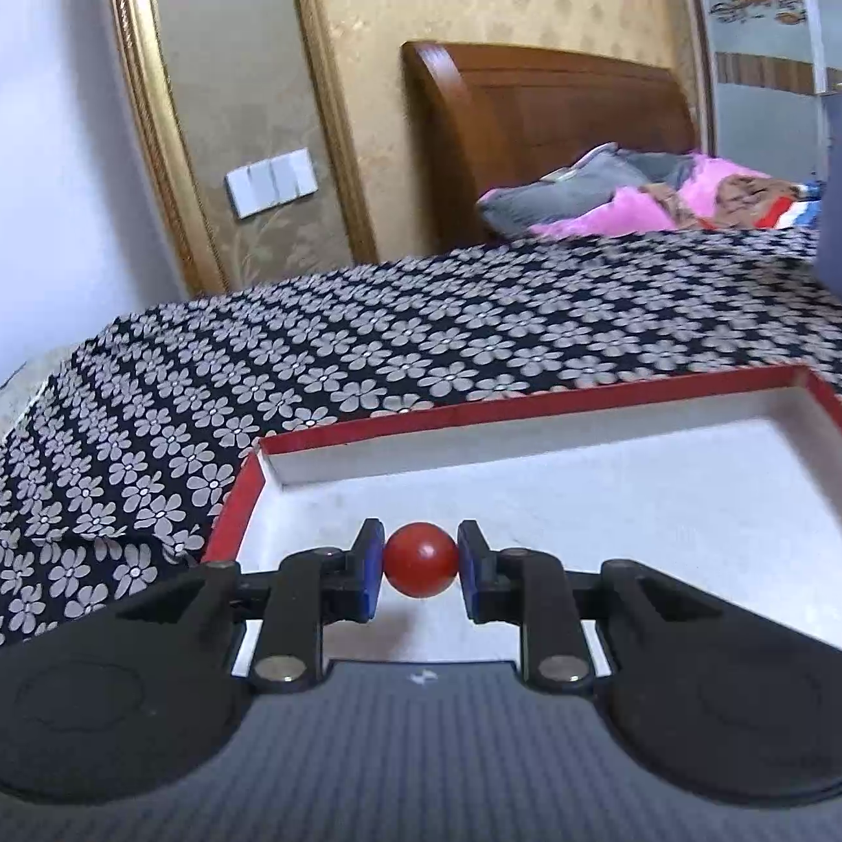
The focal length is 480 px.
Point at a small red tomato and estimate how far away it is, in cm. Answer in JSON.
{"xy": [421, 556], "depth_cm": 13.3}
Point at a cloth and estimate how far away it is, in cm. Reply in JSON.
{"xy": [133, 442], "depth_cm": 33.4}
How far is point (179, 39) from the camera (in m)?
0.563
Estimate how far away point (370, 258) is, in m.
1.001
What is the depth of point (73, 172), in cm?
60.1
